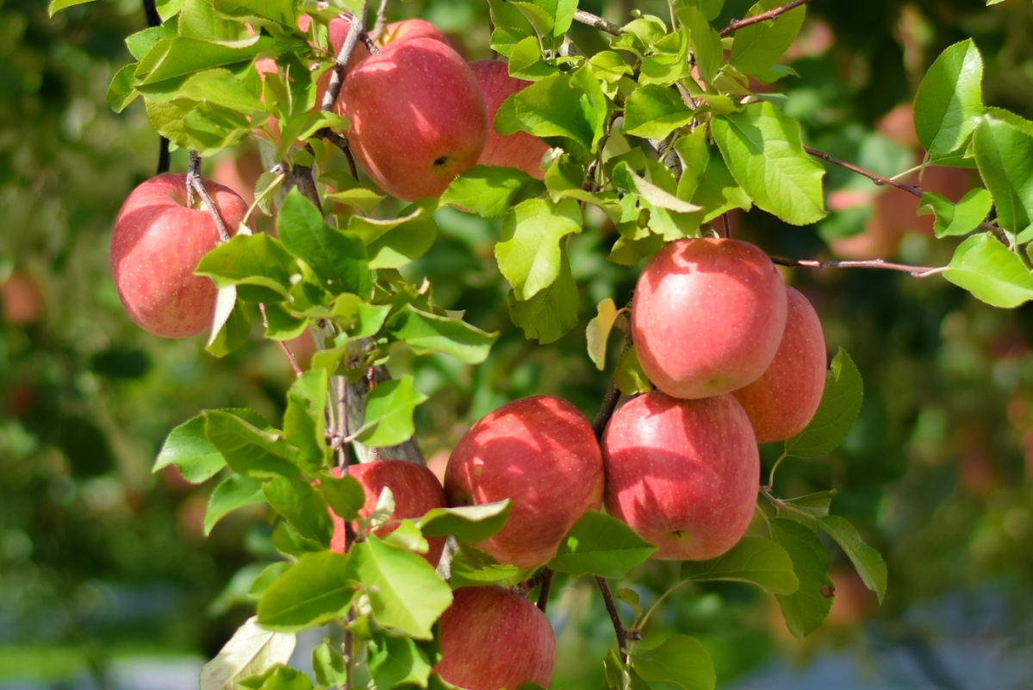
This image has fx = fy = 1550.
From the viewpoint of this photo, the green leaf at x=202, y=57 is 72.0 cm away.
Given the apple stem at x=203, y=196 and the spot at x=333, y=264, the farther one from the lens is the apple stem at x=203, y=196.
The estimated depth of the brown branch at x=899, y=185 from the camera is 75.2 cm.
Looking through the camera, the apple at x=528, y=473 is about 75.1 cm away.
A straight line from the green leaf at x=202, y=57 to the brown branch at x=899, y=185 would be 33.9 cm long.
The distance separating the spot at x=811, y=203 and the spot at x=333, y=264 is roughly 21.5 cm.
